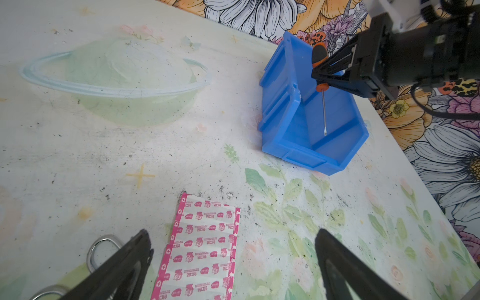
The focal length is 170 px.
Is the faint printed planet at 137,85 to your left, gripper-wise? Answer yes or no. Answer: yes
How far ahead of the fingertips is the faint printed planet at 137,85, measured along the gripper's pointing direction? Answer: 243 mm ahead.
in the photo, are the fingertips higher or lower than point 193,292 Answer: The fingertips are higher in the photo.
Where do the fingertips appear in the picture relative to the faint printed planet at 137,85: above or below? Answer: The fingertips appear below the faint printed planet at 137,85 in the picture.
